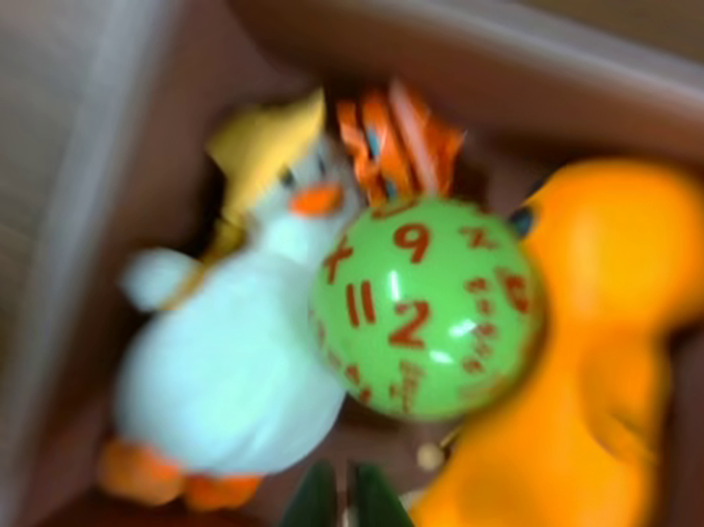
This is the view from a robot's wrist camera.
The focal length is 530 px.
The physical width of the green ball located at [426, 299] comes out to 5.9 cm.
The duck located at [544, 485] sits 14.4 cm from the camera.
